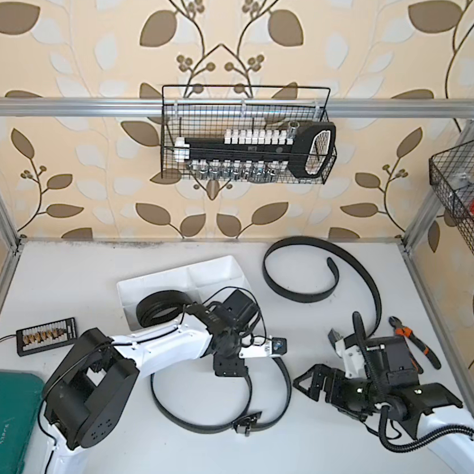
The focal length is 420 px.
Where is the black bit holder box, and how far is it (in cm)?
(61, 334), 101.5 cm
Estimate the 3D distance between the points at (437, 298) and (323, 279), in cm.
32.6
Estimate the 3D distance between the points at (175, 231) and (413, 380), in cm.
76.7
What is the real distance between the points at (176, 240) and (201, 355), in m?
0.637
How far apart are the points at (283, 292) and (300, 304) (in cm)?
5.5
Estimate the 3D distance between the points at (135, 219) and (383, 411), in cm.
82.5
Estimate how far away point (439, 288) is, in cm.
117.6
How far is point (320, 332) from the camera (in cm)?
102.9
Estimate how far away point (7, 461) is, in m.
0.816
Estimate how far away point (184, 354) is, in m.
0.627
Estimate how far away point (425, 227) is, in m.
1.203
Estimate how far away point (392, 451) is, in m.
0.556
